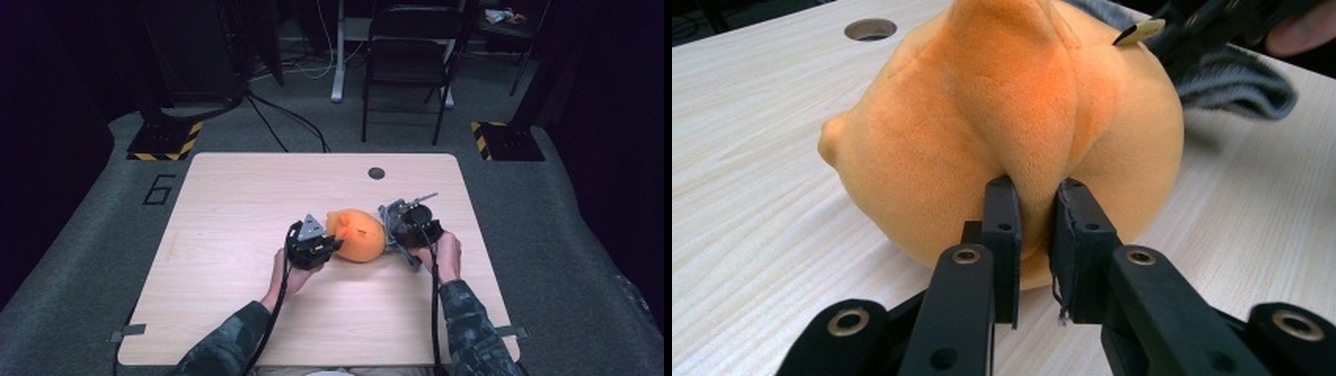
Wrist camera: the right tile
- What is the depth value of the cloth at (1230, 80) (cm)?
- 19.5 centimetres
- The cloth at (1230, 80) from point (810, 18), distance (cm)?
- 38.1 centimetres
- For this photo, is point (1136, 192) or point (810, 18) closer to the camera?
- Point (1136, 192)
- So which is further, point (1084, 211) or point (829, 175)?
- Point (829, 175)
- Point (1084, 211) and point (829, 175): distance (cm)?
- 17.9 centimetres
